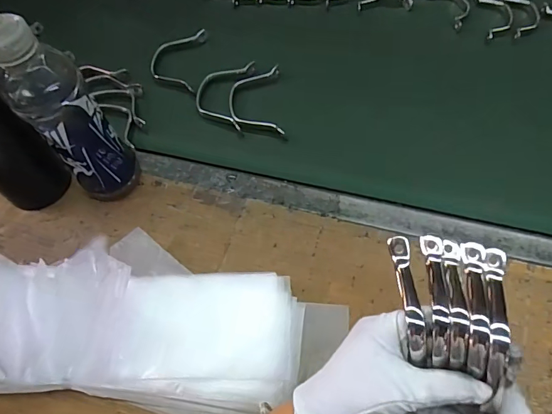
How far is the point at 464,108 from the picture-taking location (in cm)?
53.4

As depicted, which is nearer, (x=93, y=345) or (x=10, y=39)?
(x=10, y=39)

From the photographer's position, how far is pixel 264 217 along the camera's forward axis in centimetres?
47.6

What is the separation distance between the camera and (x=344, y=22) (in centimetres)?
64.4

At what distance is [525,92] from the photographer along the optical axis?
0.542 meters

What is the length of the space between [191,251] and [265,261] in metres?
0.084

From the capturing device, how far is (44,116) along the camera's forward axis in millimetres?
385

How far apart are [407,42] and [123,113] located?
0.416m

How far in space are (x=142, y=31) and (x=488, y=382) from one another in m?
0.657

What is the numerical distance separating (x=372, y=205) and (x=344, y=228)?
4.5cm

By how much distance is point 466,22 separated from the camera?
24.41 inches

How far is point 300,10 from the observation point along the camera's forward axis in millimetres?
669

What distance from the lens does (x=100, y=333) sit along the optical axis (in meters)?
0.379

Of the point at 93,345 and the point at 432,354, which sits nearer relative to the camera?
the point at 432,354

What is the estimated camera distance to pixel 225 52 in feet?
2.054

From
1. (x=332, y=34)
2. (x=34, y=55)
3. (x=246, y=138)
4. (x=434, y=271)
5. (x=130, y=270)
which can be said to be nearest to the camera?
(x=434, y=271)

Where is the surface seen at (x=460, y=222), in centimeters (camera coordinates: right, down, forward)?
(20.4, 1.8, 45.4)

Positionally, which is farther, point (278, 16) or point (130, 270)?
point (278, 16)

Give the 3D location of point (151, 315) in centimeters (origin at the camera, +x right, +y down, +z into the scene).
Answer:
(-12.0, 10.5, 39.6)

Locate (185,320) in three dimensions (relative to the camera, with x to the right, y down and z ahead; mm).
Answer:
(-88, 111, 399)

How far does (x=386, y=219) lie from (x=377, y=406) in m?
0.230

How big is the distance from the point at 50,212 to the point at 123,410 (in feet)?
0.825

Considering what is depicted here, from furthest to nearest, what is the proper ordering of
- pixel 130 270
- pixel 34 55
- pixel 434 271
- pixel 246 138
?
1. pixel 246 138
2. pixel 130 270
3. pixel 34 55
4. pixel 434 271
